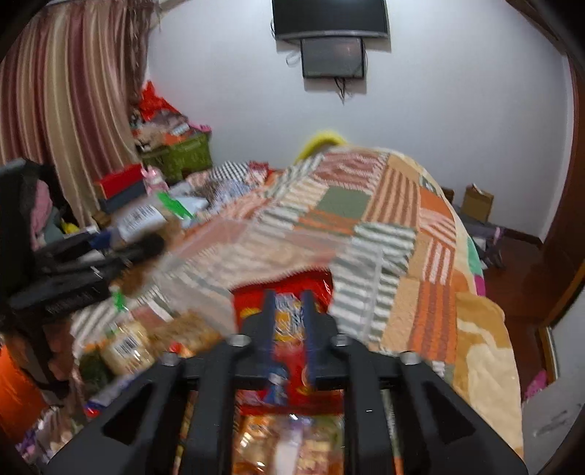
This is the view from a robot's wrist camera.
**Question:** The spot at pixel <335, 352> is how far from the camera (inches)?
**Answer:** 3.0 inches

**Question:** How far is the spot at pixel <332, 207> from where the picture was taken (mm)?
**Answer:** 492 millimetres

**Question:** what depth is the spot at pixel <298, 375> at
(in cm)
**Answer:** 13.9 centimetres

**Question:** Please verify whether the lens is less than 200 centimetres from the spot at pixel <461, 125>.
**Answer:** yes

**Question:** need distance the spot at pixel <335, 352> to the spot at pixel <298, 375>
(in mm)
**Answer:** 81 millimetres

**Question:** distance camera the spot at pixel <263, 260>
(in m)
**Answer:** 0.379 metres

